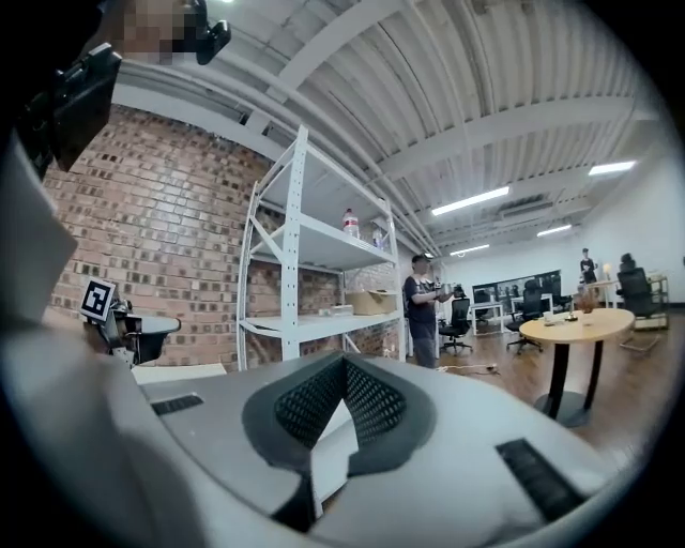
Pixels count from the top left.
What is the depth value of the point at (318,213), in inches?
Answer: 52.9
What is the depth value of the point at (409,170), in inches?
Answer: 71.4
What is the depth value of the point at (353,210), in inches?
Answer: 51.4
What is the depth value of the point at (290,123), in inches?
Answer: 42.7
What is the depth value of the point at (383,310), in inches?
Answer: 37.1
